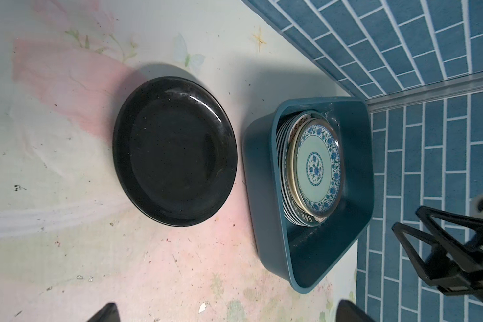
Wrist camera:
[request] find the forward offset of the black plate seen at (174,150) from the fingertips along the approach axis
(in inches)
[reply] 6.8 in
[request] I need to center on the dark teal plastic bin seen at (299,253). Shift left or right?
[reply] Right
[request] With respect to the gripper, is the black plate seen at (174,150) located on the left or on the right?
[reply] Left
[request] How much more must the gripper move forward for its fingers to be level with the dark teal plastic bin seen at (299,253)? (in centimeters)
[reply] 23.1 cm
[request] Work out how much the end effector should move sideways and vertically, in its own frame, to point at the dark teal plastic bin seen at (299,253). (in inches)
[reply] Right: 5.2 in / down: 7.3 in
